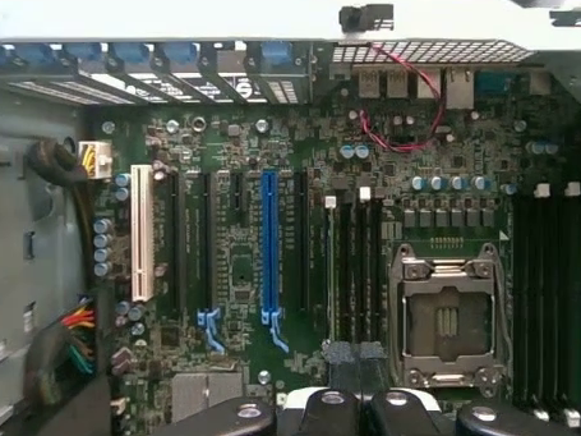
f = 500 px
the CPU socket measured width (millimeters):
77
